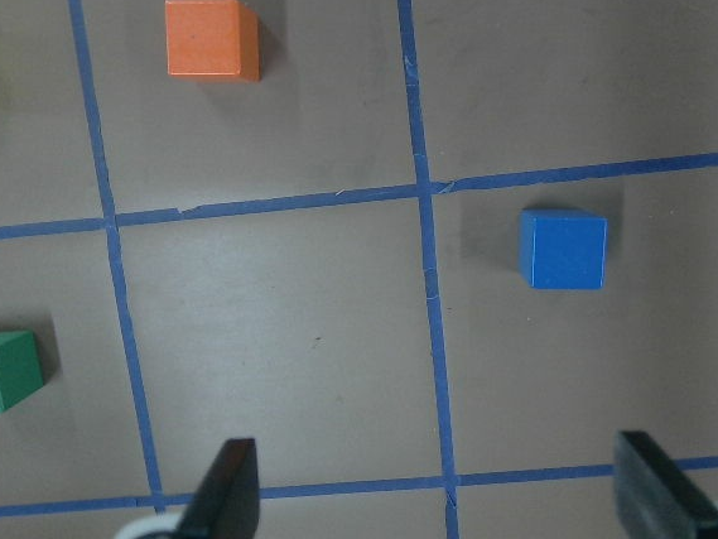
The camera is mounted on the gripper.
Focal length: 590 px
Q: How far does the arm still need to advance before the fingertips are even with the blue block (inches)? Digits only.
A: 9
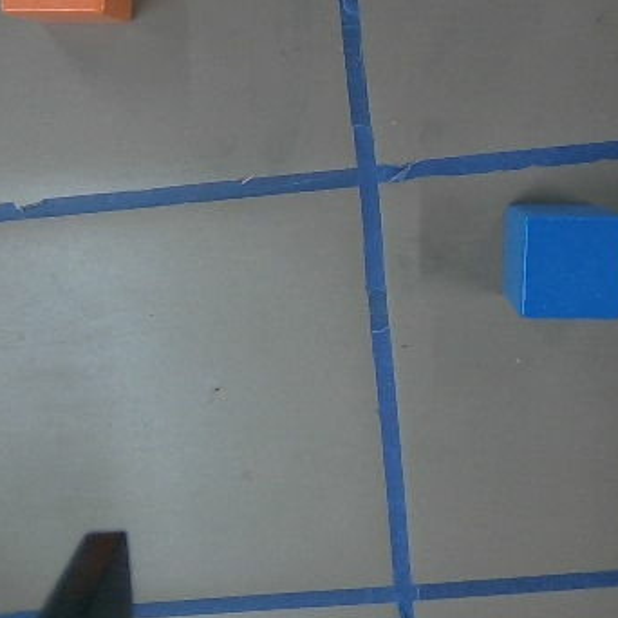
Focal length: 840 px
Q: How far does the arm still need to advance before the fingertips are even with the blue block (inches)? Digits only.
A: 9
